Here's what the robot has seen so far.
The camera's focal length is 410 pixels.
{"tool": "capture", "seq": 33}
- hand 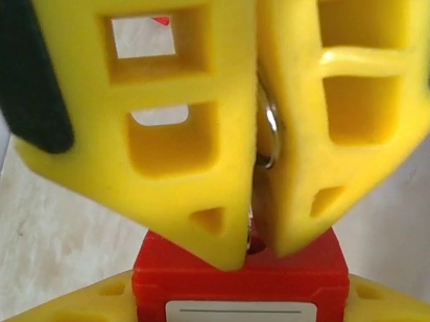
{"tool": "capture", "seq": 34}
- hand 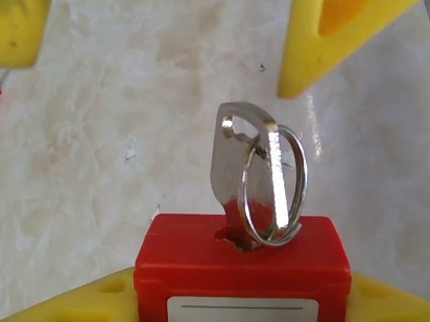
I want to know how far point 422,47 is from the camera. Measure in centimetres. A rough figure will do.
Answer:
25
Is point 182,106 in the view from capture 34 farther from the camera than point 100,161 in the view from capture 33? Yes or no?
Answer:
Yes.
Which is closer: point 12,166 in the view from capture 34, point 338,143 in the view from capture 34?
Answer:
point 338,143 in the view from capture 34
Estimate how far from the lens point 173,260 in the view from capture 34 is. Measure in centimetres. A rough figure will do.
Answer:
7
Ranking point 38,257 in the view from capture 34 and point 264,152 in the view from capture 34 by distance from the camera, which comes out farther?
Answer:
point 38,257 in the view from capture 34
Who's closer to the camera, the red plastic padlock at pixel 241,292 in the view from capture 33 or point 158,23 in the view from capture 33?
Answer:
red plastic padlock at pixel 241,292 in the view from capture 33
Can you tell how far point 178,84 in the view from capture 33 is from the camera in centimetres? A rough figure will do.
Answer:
4
